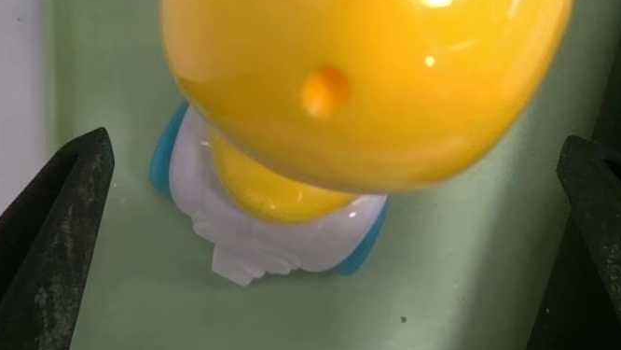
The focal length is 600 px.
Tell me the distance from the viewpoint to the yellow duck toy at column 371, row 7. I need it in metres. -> 0.056 m
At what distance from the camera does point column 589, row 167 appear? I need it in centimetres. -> 10.9 cm
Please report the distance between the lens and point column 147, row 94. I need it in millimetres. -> 163 mm
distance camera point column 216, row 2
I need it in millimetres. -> 62 mm
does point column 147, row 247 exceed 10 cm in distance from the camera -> yep
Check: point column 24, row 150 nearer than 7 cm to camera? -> nope
